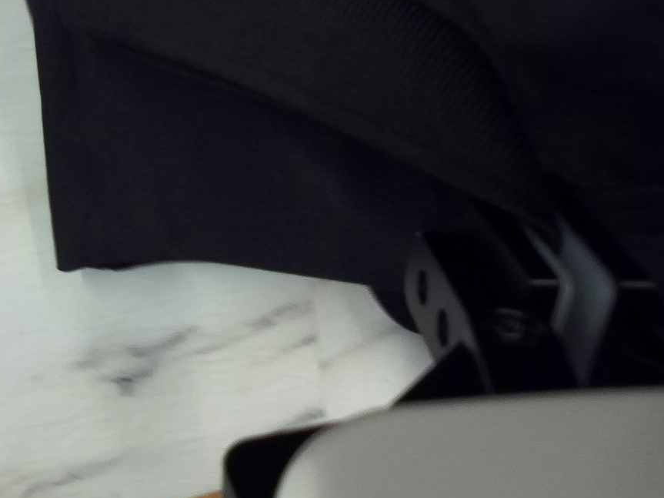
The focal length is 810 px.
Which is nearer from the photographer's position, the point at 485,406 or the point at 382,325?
the point at 485,406

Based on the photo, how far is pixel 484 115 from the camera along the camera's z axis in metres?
0.155

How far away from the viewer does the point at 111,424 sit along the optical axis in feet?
1.054

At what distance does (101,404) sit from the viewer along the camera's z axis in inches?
12.41

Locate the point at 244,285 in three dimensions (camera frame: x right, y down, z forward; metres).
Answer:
(-0.034, 0.014, 0.316)

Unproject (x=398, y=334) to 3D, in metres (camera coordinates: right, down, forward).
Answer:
(0.026, 0.035, 0.351)

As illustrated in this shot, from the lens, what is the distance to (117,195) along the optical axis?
259 mm

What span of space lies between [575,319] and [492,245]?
17 millimetres

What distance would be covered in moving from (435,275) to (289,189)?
13.3 cm

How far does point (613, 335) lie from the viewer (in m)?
0.131

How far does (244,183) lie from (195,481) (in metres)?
0.149

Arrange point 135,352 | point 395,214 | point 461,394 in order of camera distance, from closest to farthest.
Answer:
point 461,394 < point 395,214 < point 135,352

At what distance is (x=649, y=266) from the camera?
1.125 feet

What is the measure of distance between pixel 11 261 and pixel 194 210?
0.072 meters

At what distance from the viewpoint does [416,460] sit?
0.256 feet

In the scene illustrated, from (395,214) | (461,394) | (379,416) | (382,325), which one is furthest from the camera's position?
(382,325)

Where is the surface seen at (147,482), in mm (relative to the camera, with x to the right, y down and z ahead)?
(-78, 99, 339)

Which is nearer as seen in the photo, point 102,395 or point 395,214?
point 395,214

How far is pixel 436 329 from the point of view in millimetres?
142

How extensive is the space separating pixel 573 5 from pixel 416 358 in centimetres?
15.3

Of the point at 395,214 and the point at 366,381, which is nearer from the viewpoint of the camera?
the point at 395,214

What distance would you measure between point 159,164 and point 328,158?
5.4cm

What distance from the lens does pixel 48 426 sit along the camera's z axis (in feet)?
1.020
